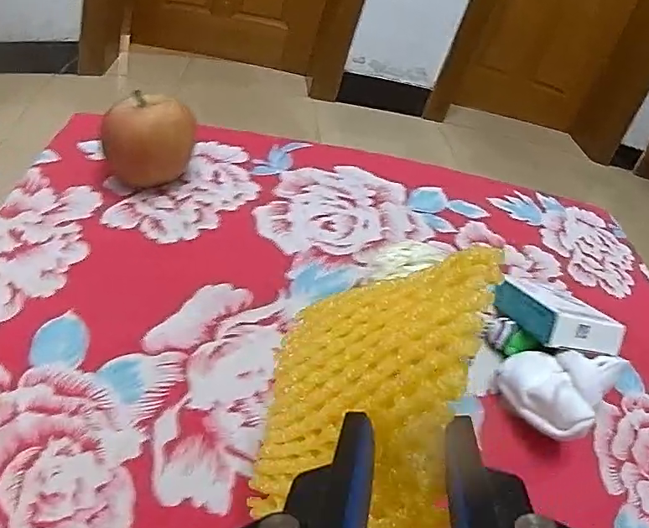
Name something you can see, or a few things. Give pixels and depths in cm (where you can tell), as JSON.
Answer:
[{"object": "apple", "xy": [148, 138], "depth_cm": 32.0}, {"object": "crumpled white wad", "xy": [546, 389], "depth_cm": 24.1}, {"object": "yellow foam fruit net", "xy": [371, 363]}, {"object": "red flowered tablecloth", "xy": [85, 414], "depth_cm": 21.7}]

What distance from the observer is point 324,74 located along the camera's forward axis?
1.817m

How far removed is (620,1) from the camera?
183.2cm

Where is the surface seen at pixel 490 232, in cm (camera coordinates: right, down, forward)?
(13.6, -2.7, 40.7)

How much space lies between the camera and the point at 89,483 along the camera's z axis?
193 millimetres

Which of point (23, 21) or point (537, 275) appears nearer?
point (537, 275)

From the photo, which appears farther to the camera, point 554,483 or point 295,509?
point 554,483

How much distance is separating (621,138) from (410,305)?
8.100 ft

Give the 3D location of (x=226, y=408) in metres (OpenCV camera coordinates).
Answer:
(-0.048, 0.068, 0.238)

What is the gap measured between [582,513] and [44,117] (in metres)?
1.692

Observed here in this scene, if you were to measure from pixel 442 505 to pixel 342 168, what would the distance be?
350 mm

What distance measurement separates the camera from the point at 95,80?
1653 mm

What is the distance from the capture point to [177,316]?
10.81 inches

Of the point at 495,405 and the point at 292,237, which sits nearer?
the point at 495,405

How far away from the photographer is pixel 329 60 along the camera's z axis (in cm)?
177.9

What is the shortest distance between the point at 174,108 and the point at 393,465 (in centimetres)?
29.2

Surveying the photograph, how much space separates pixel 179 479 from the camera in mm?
205

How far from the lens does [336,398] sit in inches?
4.78
